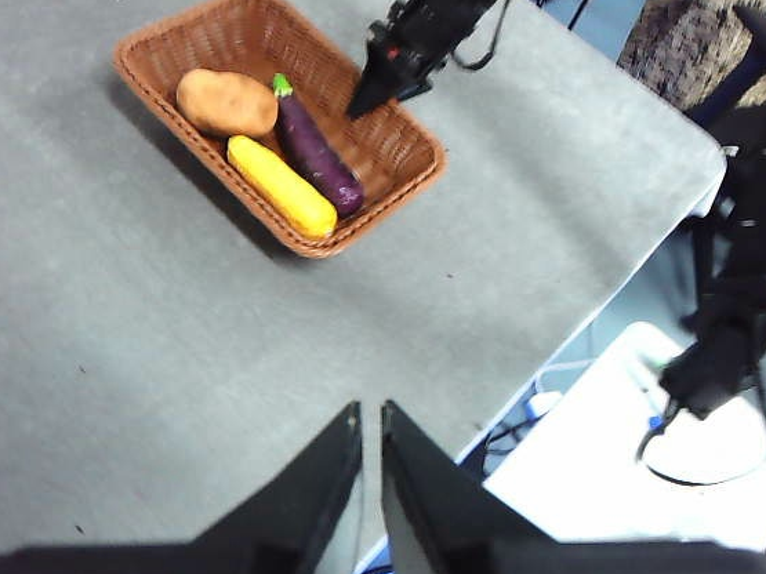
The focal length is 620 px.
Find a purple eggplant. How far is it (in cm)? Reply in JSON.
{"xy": [318, 152], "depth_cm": 61.3}
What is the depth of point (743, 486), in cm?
58.3
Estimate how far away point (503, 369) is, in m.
0.589
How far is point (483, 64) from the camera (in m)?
0.840
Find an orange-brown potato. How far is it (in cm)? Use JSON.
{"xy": [225, 101], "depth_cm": 61.6}
